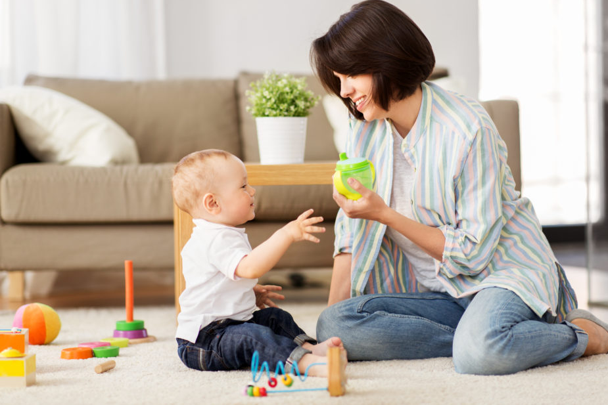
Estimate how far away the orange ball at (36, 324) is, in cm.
464.1
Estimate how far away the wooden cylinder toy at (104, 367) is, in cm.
435.3
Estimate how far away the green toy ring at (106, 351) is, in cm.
451.0
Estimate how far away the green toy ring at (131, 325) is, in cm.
471.1
